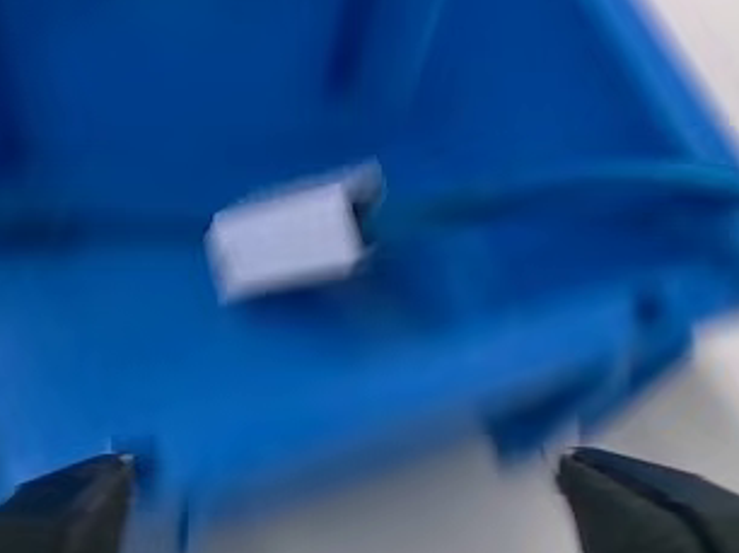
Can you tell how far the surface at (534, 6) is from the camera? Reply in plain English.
The estimated depth of the surface at (534, 6) from the camera is 21.2 cm.
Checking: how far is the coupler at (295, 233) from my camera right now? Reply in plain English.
In camera coordinates, the coupler at (295, 233) has a depth of 21.3 cm.
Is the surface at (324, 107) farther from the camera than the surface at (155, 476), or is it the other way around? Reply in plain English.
When the surface at (324, 107) and the surface at (155, 476) are compared by camera distance, the farther is the surface at (324, 107).
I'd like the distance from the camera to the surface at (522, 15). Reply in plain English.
Seen from the camera, the surface at (522, 15) lies at a depth of 21.5 cm.
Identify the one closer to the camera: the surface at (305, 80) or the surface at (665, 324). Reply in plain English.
Of the two, the surface at (305, 80) and the surface at (665, 324), the one nearest the camera is the surface at (665, 324).
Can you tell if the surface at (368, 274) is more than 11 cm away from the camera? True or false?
true
